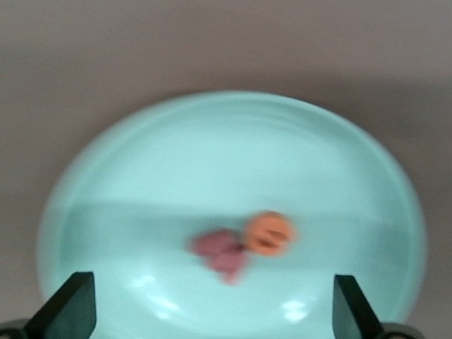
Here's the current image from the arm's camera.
What is the current distance between the fingertips and the mint-green plate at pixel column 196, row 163?
[A] 72 mm
[B] 138 mm
[A]
